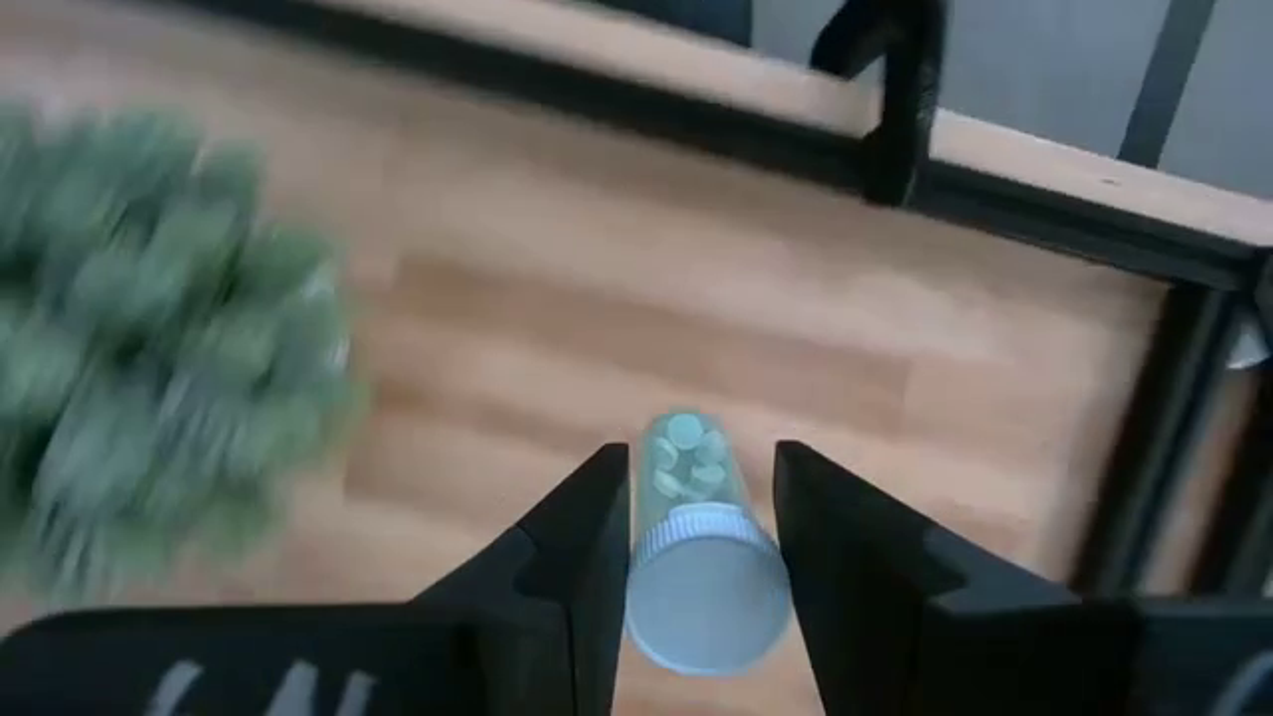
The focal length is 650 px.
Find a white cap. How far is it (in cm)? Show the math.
Location: (709, 589)
Edges: (708, 504), (708, 675)
Size in pixels = 675 - 504 = 171 px
Actual size ≈ 2.8 cm
Depth = focal length × actual size / size in pixels = 650 × 2.8 / 171 = 10.6 cm
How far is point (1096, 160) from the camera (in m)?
0.267
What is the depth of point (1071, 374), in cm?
29.0
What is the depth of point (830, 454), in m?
0.292
